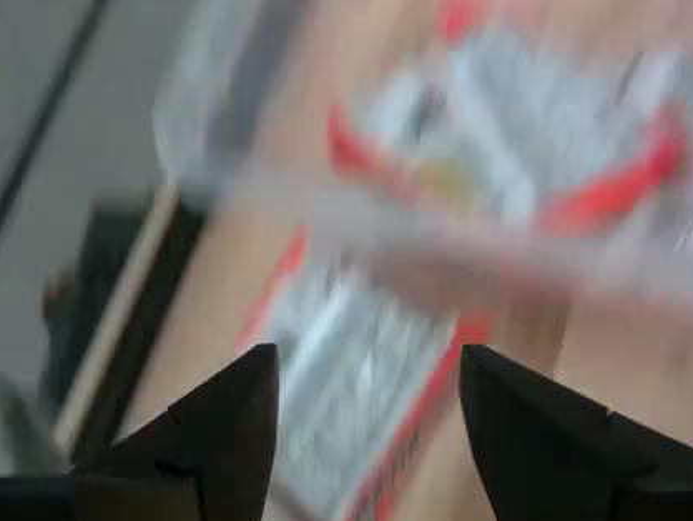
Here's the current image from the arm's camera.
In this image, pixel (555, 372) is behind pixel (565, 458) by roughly 0.209 m.
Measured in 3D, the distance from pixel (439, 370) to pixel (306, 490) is 0.088 m.
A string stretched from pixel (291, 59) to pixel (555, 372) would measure 0.281 m.
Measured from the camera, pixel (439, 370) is 0.273 m away.
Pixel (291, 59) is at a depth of 0.399 m.
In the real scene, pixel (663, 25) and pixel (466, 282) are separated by 0.199 m, point to point.
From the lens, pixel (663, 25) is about 0.335 m away.
